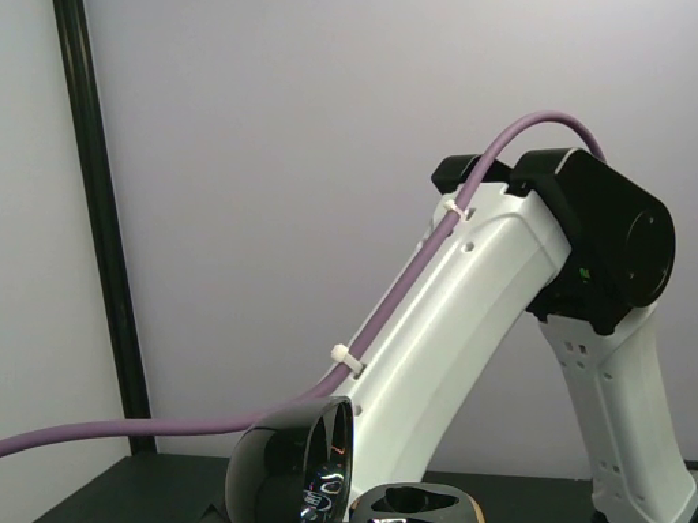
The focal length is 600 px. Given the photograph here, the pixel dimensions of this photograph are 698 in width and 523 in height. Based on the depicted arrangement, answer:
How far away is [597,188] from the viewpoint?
28.8 cm

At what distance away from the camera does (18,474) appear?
0.832 meters

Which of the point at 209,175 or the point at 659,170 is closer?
the point at 659,170

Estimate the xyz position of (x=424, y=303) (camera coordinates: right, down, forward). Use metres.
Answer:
(0.036, 0.019, 0.273)

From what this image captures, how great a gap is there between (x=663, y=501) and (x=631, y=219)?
0.218 m

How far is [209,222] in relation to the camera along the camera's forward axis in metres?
0.922

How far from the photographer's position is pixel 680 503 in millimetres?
396

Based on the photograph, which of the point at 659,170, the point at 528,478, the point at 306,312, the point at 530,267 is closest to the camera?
the point at 530,267

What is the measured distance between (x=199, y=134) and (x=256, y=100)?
10.6 centimetres

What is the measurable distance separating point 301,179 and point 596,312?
0.586 meters

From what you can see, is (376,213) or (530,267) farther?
(376,213)

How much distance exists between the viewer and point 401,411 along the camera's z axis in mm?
253

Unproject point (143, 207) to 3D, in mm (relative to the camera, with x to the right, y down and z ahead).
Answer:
(-316, -84, 958)

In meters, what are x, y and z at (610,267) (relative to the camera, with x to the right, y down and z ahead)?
(0.136, 0.003, 0.298)

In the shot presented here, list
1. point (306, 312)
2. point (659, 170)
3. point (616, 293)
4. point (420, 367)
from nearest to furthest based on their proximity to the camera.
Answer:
1. point (420, 367)
2. point (616, 293)
3. point (659, 170)
4. point (306, 312)

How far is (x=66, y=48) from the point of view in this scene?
2.997 ft

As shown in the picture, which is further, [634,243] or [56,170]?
[56,170]

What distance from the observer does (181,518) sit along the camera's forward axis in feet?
2.558

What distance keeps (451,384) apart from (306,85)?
64.2cm

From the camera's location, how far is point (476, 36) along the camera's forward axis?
0.733m

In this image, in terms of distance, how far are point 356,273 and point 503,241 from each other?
58.2cm

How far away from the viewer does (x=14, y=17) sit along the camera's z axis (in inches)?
33.12

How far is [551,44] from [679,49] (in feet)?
0.484
